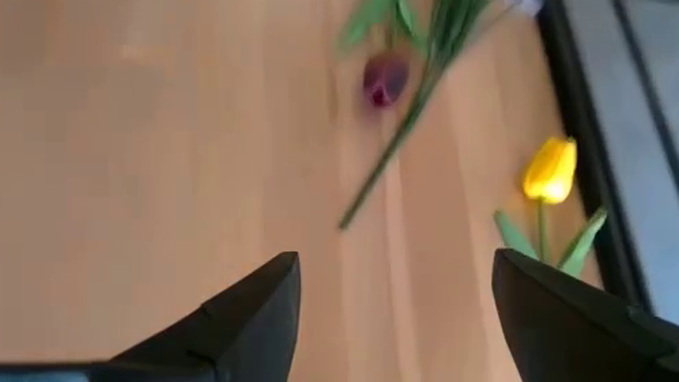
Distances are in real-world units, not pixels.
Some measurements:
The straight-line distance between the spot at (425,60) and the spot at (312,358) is 24 cm.
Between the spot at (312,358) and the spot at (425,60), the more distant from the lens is the spot at (425,60).
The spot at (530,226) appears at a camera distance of 32 cm.
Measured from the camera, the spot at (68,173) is 26 cm away.
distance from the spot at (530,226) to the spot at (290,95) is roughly 20 cm
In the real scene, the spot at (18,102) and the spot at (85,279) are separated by 12 cm, point to point.
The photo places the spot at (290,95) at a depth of 31 cm.
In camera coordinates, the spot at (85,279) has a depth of 24 cm.
